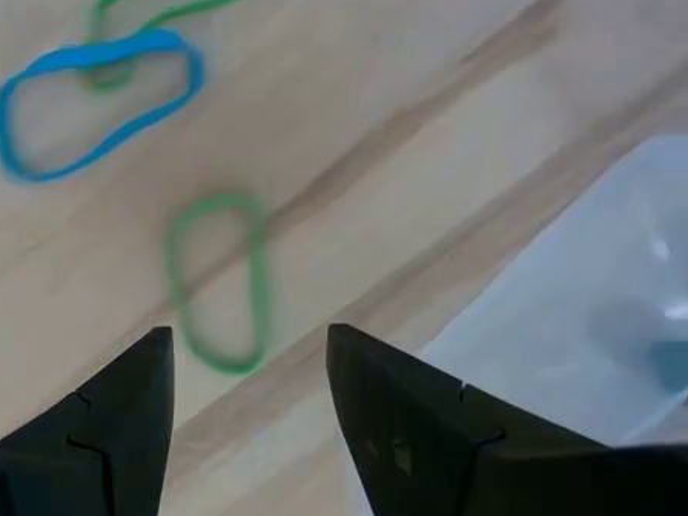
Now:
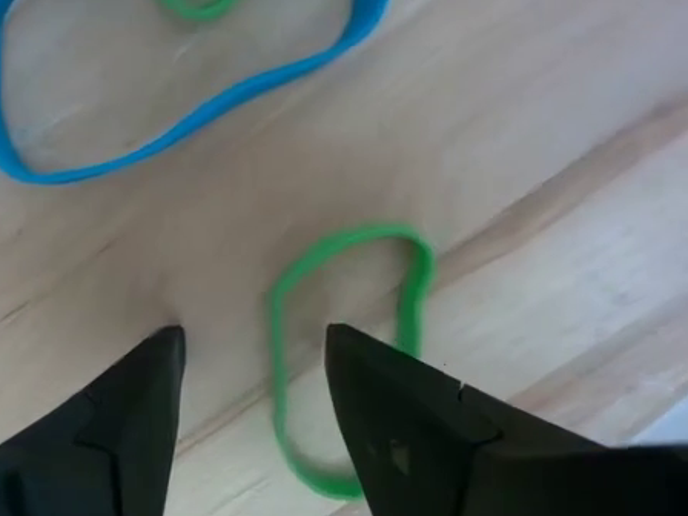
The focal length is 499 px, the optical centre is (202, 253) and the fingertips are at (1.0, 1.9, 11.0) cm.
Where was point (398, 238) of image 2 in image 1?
[239, 206]
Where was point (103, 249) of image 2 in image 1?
[73, 215]
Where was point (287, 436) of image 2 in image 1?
[194, 335]
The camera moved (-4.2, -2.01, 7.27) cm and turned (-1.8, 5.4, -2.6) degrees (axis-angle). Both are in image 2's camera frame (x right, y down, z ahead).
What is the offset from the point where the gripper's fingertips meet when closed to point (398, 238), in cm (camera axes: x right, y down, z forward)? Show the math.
Match in image 1: (239, 206)
Lens distortion: small
With the camera's turn undone = (239, 206) rotated by (1.8, -5.4, 2.6) degrees = (194, 191)
Disparity in x = 194 - 398 = -204 px
Pixels from centre = 194 - 202 = -8 px
Depth = (focal length · move right - pixels from centre · move ahead) / disparity = (499 · (-4.2) - (-8) · 7.27) / (-204) = (-2095.8 - (-58.16)) / (-204) = -2037.64 / (-204) = 10.0 cm
Right of the camera = (x - centre x) · depth / focal length = (398 - 202) · 10.0 / 499 = 3.9 cm
Down from the camera = (y - centre y) · depth / focal length = (238 - 253) · 10.0 / 499 = -0.3 cm
From the fingertips = (right, down, depth) - fingertips = (3.9, -0.3, 10.0) - (1.0, 1.9, 11.0) = (2.9, -2.2, -1.0) cm
Between the fingers? no
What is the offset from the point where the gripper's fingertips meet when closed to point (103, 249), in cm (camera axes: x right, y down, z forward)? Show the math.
Match in image 1: (73, 215)
Lens distortion: small
With the camera's turn undone = (73, 215) rotated by (1.8, -5.4, 2.6) degrees = (23, 191)
Disparity in x = 23 - 103 = -80 px
Pixels from centre = 23 - 202 = -179 px
Depth = (focal length · move right - pixels from centre · move ahead) / disparity = (499 · (-4.2) - (-179) · 7.27) / (-80) = (-2095.8 - (-1301.33)) / (-80) = -794.47 / (-80) = 9.9 cm
Right of the camera = (x - centre x) · depth / focal length = (103 - 202) · 9.9 / 499 = -2.0 cm
Down from the camera = (y - centre y) · depth / focal length = (249 - 253) · 9.9 / 499 = -0.1 cm
From the fingertips = (right, down, depth) - fingertips = (-2.0, -0.1, 9.9) - (1.0, 1.9, 11.0) = (-3.0, -2.0, -1.1) cm
Between the fingers? no
